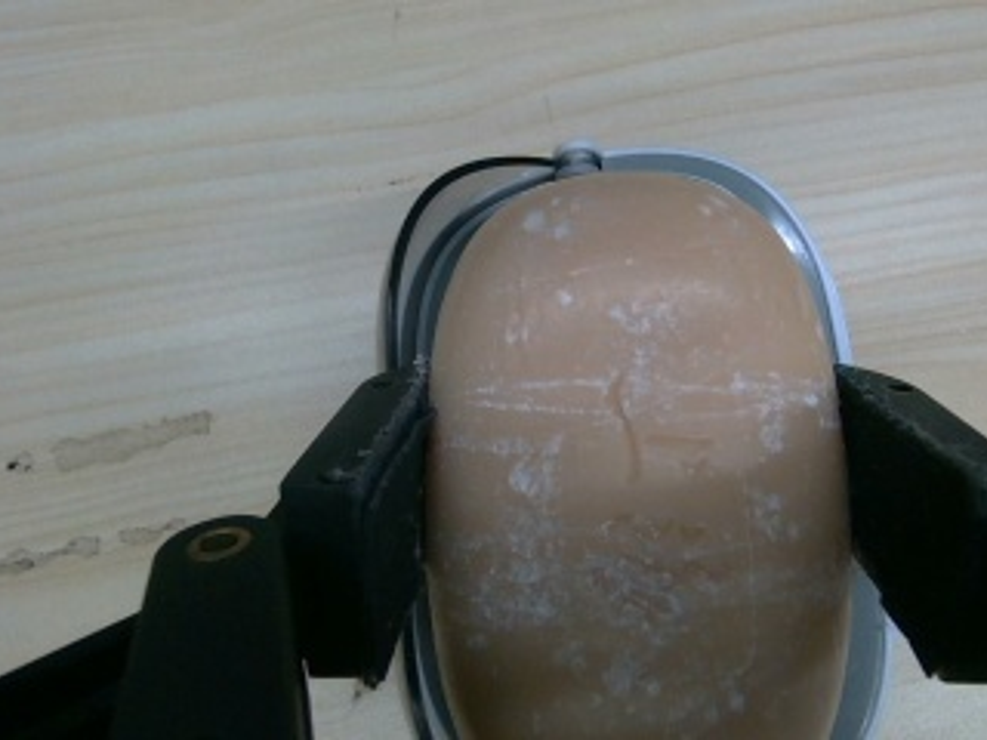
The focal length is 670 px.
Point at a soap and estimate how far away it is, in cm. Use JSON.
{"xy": [640, 531], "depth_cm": 7.7}
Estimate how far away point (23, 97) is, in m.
0.182
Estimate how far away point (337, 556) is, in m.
0.069
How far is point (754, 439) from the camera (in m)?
0.080
